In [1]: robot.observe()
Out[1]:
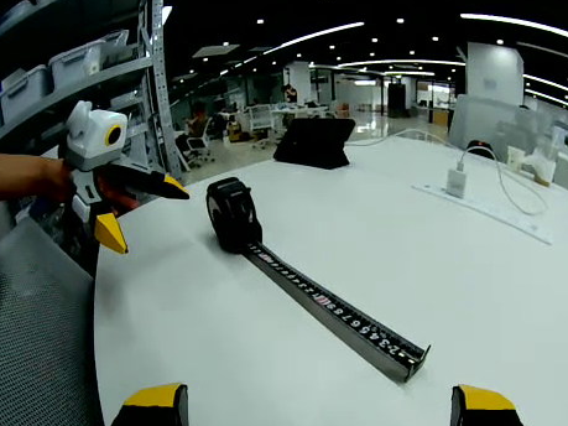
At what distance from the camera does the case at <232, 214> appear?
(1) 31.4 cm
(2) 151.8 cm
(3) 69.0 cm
1
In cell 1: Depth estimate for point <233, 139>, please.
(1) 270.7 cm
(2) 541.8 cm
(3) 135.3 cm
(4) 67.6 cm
2
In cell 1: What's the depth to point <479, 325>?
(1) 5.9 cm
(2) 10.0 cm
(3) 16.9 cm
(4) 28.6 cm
3
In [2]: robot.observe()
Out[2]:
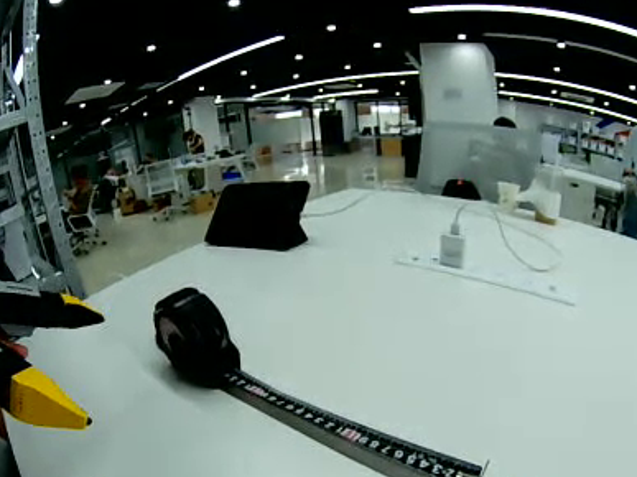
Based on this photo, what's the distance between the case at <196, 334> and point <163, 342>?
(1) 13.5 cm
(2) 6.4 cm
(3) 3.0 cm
2
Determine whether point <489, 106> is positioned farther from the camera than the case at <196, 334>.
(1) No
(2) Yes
2
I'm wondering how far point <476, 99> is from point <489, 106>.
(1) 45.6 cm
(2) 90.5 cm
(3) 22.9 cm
3
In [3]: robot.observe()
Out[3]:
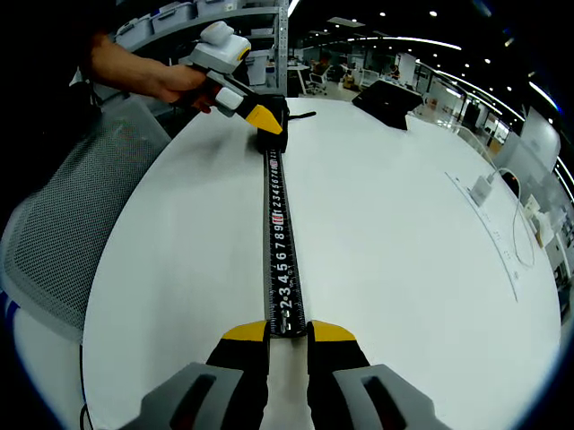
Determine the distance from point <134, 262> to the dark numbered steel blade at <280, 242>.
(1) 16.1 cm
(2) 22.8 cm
1
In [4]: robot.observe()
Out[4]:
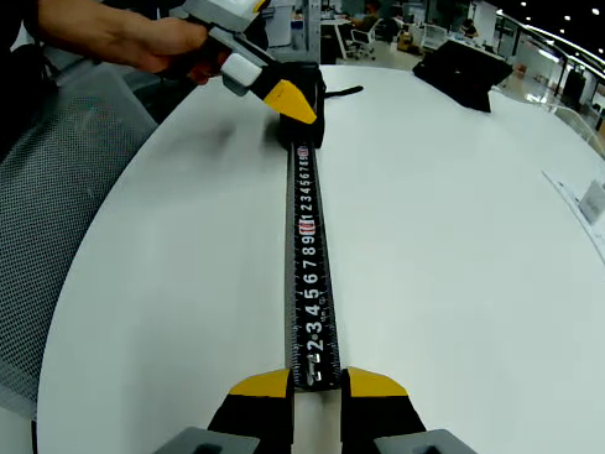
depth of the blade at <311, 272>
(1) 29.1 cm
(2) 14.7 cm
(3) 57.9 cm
2
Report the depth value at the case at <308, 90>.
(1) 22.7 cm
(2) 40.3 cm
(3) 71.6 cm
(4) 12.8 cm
1
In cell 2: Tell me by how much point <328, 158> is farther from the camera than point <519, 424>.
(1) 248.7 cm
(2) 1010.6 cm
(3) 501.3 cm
3
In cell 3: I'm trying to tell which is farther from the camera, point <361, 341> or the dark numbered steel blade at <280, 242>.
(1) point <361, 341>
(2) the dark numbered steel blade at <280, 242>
2
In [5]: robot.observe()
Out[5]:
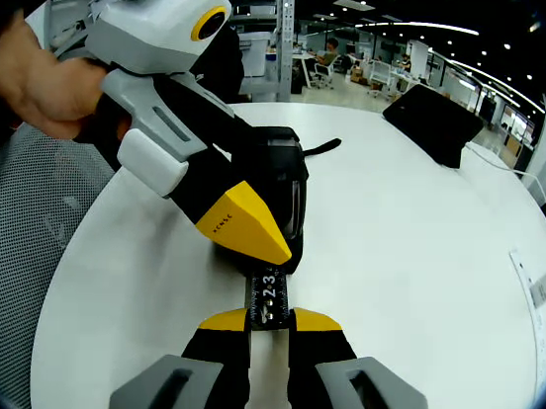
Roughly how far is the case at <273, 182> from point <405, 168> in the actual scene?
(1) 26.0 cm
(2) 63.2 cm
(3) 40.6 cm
1
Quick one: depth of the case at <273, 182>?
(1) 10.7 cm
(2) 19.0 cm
1
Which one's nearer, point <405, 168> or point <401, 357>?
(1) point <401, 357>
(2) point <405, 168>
1
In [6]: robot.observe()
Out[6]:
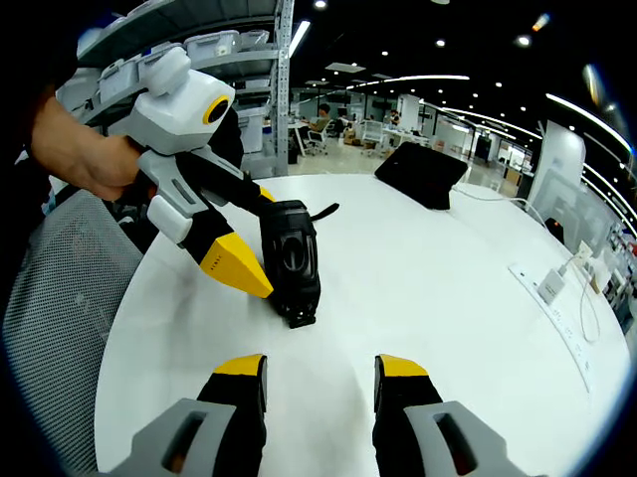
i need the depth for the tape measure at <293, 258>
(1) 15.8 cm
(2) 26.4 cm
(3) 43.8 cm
1
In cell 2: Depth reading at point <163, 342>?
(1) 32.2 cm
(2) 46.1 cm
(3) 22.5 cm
1
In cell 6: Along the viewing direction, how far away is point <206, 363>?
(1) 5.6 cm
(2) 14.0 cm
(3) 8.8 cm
2
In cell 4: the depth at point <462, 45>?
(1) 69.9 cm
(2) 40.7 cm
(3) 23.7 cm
2
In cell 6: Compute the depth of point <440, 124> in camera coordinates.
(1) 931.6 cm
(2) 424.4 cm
2
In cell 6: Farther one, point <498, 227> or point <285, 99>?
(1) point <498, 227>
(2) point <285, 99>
2
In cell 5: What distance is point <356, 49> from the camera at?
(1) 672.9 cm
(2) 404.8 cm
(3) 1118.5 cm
2
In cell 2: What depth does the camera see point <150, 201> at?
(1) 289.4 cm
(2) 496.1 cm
2
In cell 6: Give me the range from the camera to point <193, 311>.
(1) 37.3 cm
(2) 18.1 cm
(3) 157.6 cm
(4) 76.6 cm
2
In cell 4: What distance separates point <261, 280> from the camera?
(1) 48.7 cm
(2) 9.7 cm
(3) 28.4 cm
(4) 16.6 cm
4
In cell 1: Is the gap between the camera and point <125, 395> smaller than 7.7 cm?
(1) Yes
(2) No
2
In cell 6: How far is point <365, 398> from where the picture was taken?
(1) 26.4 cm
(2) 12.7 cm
2
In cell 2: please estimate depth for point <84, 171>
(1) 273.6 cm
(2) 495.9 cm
2
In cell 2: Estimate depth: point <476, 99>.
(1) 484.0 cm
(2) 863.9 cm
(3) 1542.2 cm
1
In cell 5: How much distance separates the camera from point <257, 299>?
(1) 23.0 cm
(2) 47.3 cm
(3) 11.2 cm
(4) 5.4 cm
3
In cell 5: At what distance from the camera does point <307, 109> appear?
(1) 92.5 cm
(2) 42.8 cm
2
